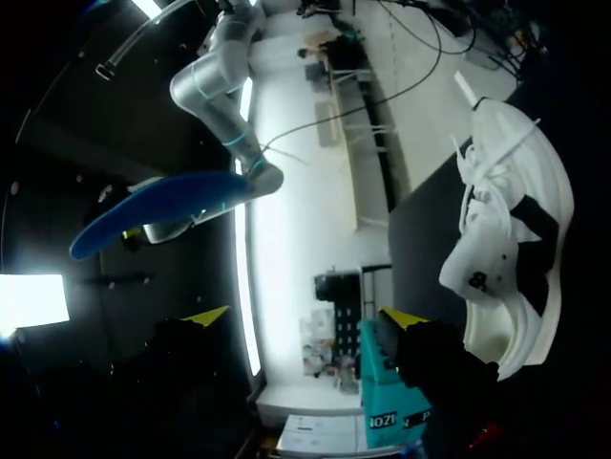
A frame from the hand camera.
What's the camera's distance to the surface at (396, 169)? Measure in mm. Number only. 2697
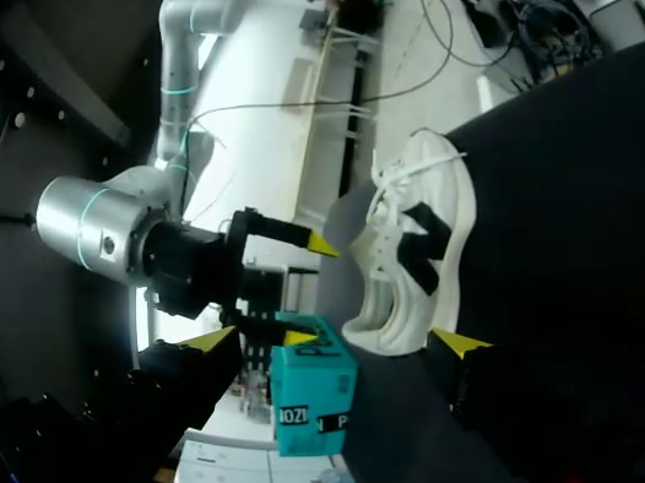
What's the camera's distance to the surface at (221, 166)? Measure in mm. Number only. 3067
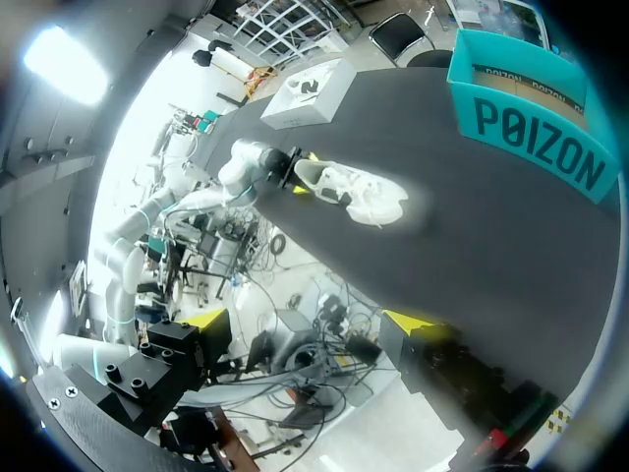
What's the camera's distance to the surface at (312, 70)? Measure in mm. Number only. 686
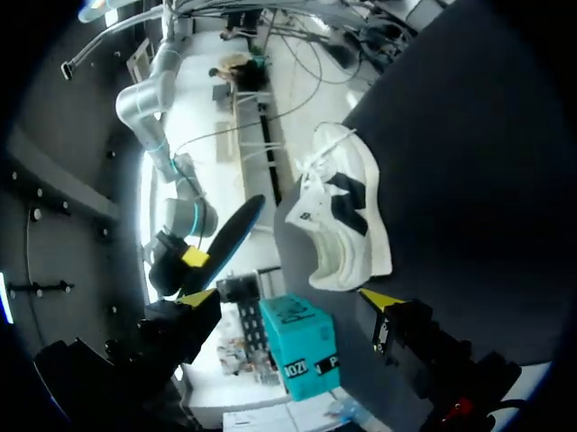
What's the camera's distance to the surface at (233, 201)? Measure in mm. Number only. 3249
